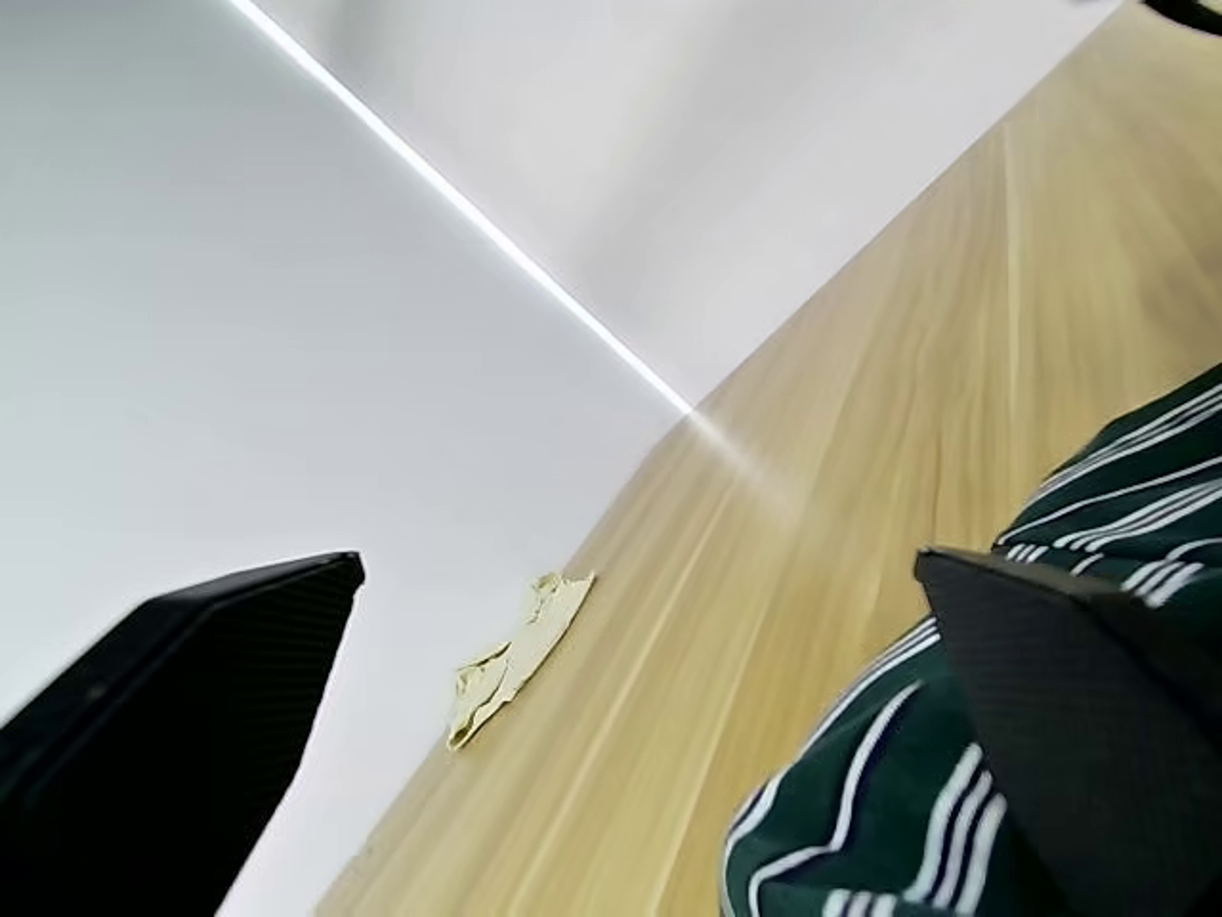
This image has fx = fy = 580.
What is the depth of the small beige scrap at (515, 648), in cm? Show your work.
True size ≈ 21.1 cm
Endpoints: (451, 724), (574, 581)
Size in pixels = √((574 - 451)² + (724 - 581)²) = 189 px
Distance = focal length × true size / size in pixels = 580 × 21.1 / 189 = 64.8 cm
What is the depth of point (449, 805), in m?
0.492
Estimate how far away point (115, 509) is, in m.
0.575
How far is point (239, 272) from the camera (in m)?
0.730
